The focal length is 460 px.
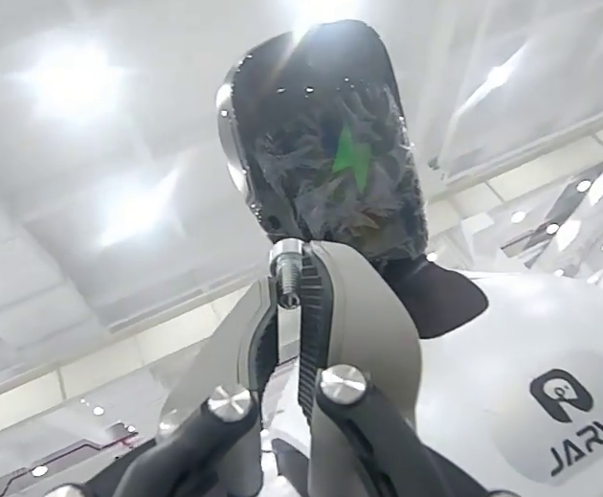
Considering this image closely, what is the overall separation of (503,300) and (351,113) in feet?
0.63

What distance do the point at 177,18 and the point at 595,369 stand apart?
11.947 feet

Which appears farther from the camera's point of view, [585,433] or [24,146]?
[24,146]

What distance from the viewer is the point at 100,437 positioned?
222.32 inches

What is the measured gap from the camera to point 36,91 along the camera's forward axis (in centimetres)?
329.7

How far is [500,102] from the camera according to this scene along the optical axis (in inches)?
195.38

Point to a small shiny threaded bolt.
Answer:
(280, 265)

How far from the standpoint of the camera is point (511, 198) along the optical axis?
18.480 ft

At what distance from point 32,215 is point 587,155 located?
6161 millimetres

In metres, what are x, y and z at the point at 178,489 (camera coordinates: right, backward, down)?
(-0.019, -0.070, 0.038)

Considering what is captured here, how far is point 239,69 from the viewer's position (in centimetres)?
37.2

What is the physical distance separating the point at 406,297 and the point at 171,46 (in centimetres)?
356.7

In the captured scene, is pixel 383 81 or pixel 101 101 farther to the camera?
pixel 101 101

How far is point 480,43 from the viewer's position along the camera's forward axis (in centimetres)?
428.8

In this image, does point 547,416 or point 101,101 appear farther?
point 101,101

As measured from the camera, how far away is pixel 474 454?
27.5 centimetres

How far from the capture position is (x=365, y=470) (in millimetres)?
76

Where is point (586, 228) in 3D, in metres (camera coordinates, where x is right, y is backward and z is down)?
(3.885, -6.407, -0.277)
